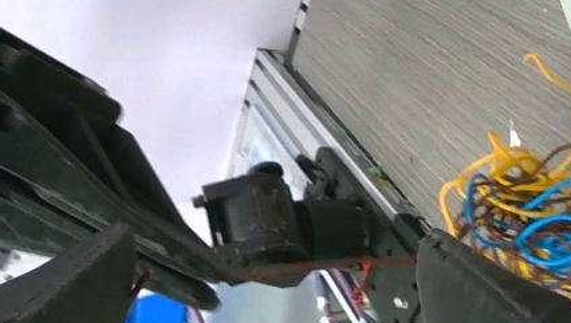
Of the surface at (89, 199) and the surface at (359, 130), the camera is farther from the surface at (359, 130).
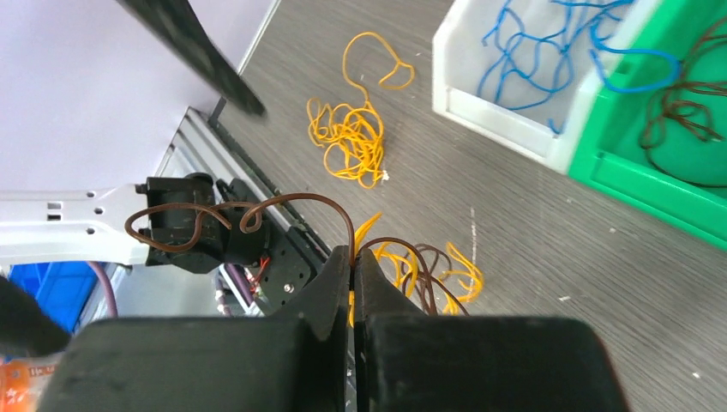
Of the surface at (460, 100) and the surface at (663, 330), the camera is farther from the surface at (460, 100).
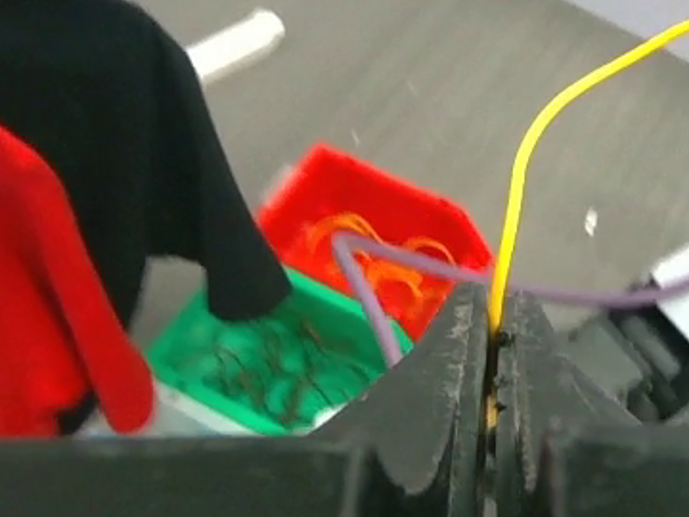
Of the surface at (127, 171) and the surface at (322, 353), the camera is farther from the surface at (322, 353).
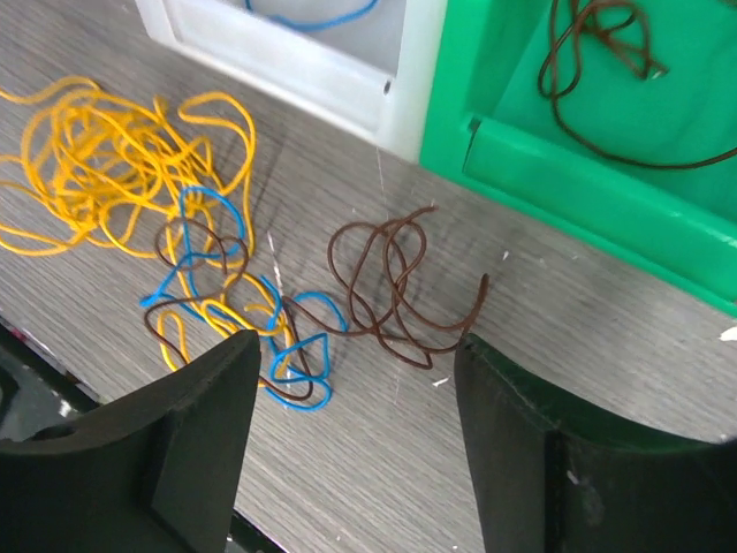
Of the surface at (273, 356) and the surface at (584, 377), the camera is farther from the surface at (273, 356).
